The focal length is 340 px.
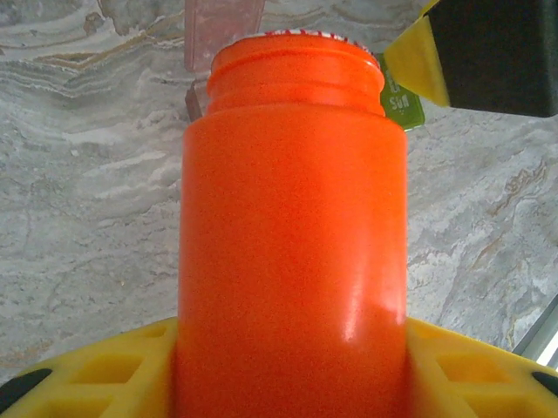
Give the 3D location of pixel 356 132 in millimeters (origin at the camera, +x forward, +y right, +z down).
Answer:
(63, 13, -14)

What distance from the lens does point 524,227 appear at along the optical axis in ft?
0.77

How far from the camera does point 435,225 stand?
0.20 metres

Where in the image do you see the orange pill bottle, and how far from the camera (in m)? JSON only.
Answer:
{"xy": [292, 262], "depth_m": 0.059}

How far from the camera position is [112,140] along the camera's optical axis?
0.14m

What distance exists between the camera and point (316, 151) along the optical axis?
60 mm

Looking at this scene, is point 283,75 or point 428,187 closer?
point 283,75

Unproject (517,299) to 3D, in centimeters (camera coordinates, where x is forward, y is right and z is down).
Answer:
(22.6, 15.6, 6.0)

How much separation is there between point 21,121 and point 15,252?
0.05 metres

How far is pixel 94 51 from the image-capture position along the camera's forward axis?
14.2cm

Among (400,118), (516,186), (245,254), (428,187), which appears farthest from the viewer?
(516,186)

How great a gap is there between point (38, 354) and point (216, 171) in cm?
11.7

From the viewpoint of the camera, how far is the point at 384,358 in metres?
0.06

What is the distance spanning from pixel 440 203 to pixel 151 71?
0.17 m

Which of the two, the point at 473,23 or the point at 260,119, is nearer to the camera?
the point at 260,119

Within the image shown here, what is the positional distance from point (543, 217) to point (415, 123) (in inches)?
5.86

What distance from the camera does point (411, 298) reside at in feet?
0.63

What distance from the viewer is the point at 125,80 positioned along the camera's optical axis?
0.478ft
